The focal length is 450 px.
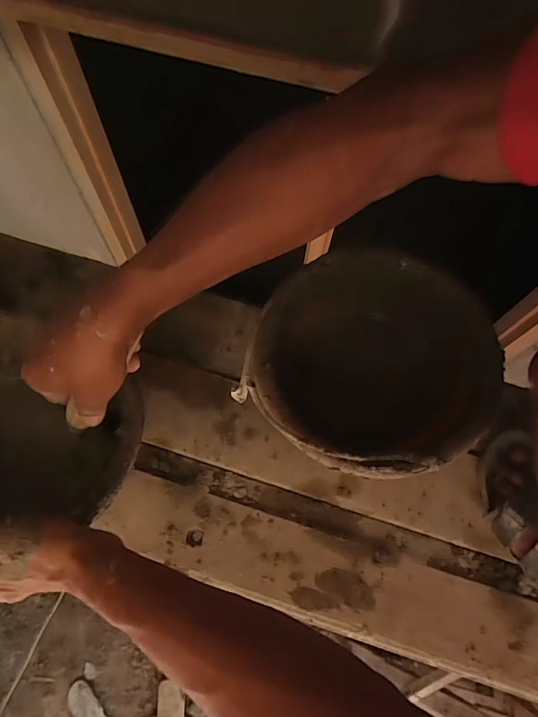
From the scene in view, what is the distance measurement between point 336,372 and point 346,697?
1.221 ft

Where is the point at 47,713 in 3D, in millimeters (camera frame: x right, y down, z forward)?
(-1007, 1617, 2028)

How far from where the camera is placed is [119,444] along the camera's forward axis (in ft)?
1.339

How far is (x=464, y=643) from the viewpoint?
499mm

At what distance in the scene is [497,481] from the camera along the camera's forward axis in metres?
0.547

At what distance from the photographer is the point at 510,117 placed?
0.229 m

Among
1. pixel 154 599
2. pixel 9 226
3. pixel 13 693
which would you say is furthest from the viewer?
pixel 13 693

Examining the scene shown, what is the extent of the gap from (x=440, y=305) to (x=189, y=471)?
38.8 cm

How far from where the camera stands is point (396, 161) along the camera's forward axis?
27.0cm

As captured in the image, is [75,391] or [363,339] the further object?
[363,339]

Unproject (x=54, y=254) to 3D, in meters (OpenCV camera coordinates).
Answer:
(-0.326, -0.158, 0.677)

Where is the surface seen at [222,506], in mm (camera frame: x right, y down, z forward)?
(-57, 180, 542)

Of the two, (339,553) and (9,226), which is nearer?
(339,553)

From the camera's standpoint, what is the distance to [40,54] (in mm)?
767

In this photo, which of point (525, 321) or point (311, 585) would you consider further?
point (525, 321)

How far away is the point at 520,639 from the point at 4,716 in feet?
8.521

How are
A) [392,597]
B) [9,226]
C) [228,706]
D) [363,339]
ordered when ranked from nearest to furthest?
[228,706] < [392,597] < [363,339] < [9,226]

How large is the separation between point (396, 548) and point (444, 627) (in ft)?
0.303

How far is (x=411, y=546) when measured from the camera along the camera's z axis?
545 mm

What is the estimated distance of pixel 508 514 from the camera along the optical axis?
20.57 inches

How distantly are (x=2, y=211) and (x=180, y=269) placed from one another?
1.286 metres

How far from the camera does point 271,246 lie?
29.9cm

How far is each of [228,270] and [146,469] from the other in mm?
348
